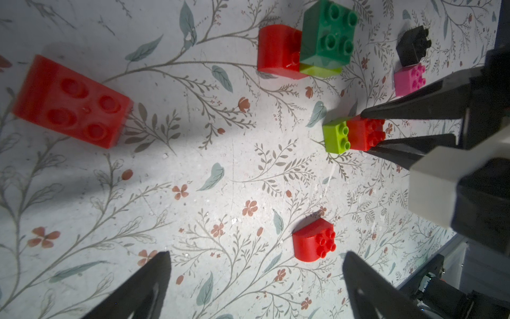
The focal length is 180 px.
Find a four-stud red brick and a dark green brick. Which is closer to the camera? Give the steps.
Four-stud red brick: at (71, 104), depth ≈ 9.6 cm
Dark green brick: at (328, 32), depth ≈ 12.0 cm
Compare the depths: 9.6 < 12.0
Closer: four-stud red brick
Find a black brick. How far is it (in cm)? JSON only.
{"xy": [413, 45], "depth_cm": 23.6}
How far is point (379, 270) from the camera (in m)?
0.324
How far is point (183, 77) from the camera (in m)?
0.135
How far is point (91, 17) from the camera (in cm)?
10.8
